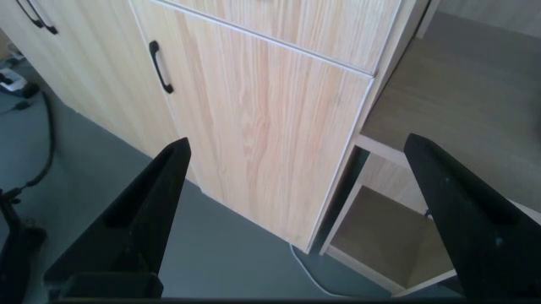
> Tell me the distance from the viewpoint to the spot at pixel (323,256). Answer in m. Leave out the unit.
1.016
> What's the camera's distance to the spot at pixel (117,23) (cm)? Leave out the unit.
56.1
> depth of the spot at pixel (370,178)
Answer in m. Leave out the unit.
0.525
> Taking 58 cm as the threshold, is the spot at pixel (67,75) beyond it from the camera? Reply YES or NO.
YES.
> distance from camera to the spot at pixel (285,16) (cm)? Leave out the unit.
35.4
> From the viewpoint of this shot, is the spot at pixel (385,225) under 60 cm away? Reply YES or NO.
NO.
